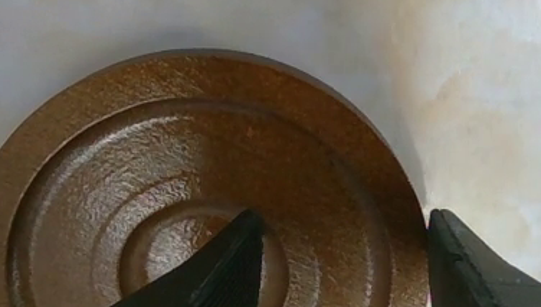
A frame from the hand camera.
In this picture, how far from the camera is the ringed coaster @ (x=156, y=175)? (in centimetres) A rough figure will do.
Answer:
15
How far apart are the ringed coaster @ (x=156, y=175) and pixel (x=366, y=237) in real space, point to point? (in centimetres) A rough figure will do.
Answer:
5
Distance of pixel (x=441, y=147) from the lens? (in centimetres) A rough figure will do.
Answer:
15
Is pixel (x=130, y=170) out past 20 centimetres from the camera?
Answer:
No
